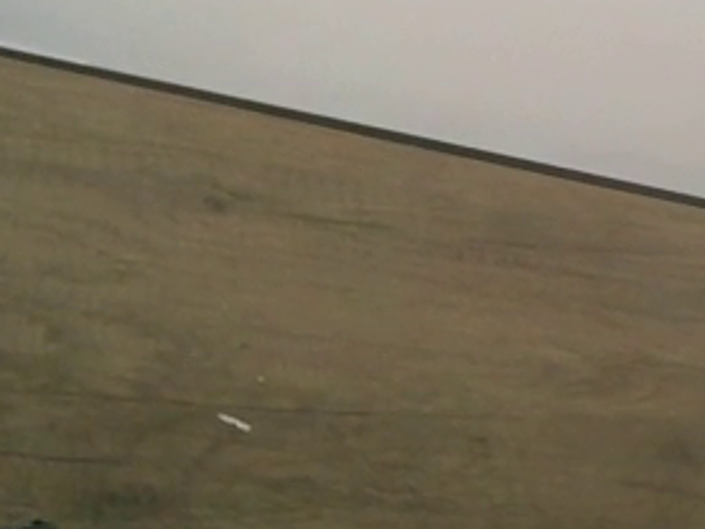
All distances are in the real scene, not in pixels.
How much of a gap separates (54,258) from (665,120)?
45.1 centimetres

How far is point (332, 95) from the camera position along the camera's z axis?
2.225ft

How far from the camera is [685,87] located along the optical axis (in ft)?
2.323

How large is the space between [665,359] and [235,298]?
0.865 ft

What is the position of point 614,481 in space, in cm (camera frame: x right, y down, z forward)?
(13.6, 11.3, 50.9)

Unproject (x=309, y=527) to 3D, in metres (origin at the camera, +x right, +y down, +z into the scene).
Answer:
(-0.016, 0.111, 0.435)

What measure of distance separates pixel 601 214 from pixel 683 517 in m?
0.247

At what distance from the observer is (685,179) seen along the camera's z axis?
2.544 ft

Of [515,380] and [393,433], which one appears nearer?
[393,433]

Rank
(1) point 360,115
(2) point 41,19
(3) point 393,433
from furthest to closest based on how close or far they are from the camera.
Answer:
1. (1) point 360,115
2. (2) point 41,19
3. (3) point 393,433

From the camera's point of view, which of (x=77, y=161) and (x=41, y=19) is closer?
(x=77, y=161)

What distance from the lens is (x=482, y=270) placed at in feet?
1.964

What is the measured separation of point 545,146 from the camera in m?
0.732

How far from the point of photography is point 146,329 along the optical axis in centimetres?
48.5

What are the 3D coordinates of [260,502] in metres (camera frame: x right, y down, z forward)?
(-0.036, 0.100, 0.437)

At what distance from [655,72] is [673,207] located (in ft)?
0.345

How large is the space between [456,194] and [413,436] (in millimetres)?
205

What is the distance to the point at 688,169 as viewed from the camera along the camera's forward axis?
0.767 meters

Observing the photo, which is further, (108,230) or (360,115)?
(360,115)

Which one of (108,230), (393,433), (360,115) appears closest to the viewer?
(393,433)

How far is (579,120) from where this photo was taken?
71.8cm

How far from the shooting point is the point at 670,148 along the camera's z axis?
75.0 centimetres

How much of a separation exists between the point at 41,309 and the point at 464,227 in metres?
0.257
